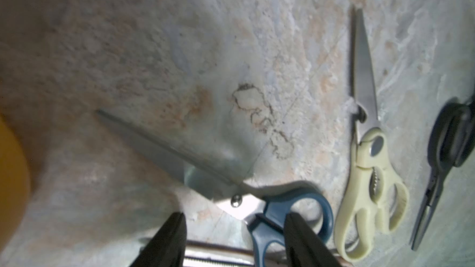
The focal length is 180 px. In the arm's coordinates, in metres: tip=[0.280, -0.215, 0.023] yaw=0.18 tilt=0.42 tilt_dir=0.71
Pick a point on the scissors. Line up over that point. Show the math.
Scissors: at (373, 176)
Spot straight below the gripper: (226, 203)
Gap right in the image ≈ 0.131 m
Gap up in the image ≈ -0.010 m, ignoring height (the point only appears above the landing spot because of the viewpoint)
Image right, in the arm's axes = (cos(yaw), sin(yaw)) = (cos(0.18), sin(0.18)) = (0.984, 0.179)
Image up, in the arm's axes = (-sin(yaw), cos(yaw)) = (-0.179, 0.984)
Move = gap right × image right + gap up × image up = 0.131 × (0.984, 0.179) + (-0.010) × (-0.179, 0.984) = (0.131, 0.014) m
New position = tip + move = (0.280, -0.215) + (0.131, 0.014) = (0.411, -0.201) m
Length of the move = √(0.131² + 0.014²) = 0.132 m
Lined up to begin with (within 0.02 m)? 0.132 ≥ 0.02, so no
